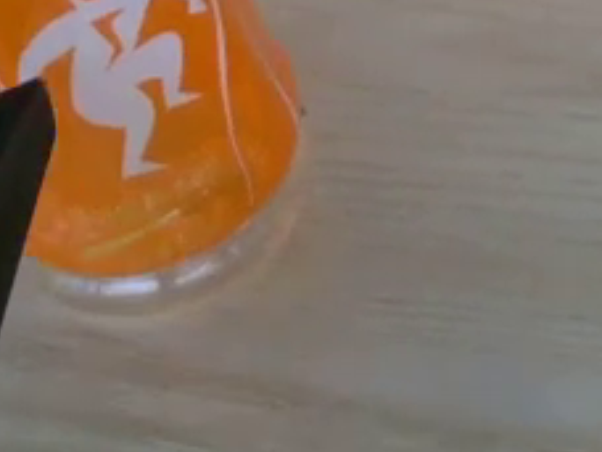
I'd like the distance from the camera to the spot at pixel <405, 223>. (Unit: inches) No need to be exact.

8in

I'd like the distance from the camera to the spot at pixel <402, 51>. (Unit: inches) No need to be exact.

9in

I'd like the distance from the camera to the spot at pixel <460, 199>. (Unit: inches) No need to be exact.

8in

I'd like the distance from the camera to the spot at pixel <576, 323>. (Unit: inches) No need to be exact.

7in

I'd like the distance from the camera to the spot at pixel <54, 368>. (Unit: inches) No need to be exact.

7in

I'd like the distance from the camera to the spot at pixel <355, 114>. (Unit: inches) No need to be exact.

8in

